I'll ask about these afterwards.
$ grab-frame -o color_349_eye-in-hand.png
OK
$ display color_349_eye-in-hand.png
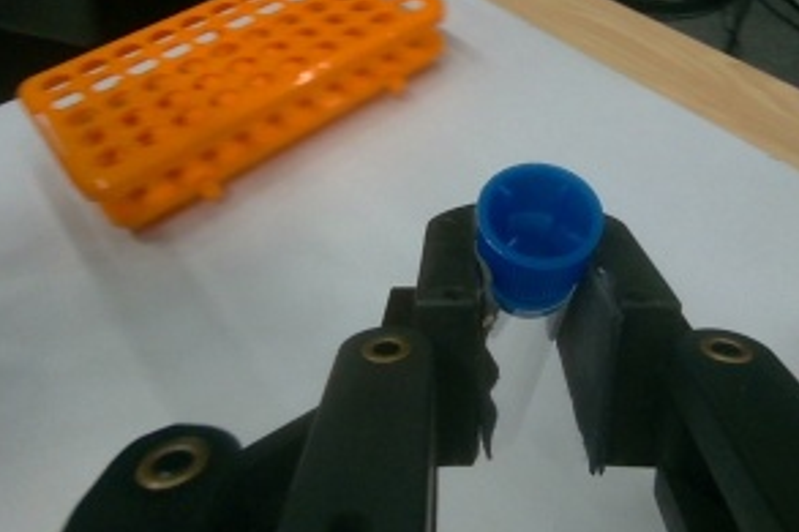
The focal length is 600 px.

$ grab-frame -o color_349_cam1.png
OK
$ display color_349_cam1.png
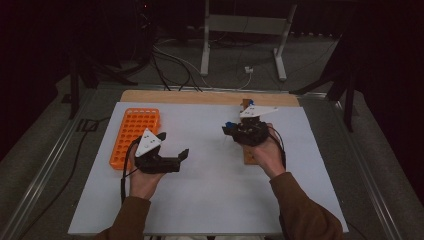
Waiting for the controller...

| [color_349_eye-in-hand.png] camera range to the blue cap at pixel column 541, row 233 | 80 mm |
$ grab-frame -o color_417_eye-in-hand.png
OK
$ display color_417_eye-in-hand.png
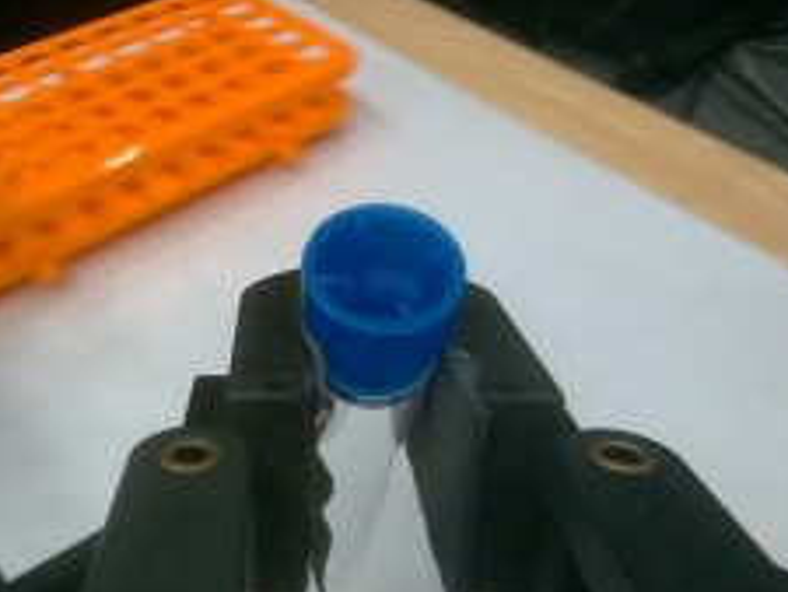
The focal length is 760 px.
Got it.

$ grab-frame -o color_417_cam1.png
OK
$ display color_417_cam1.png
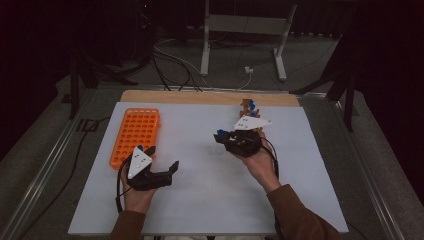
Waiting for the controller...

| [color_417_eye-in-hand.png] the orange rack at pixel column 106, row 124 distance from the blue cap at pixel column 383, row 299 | 292 mm |
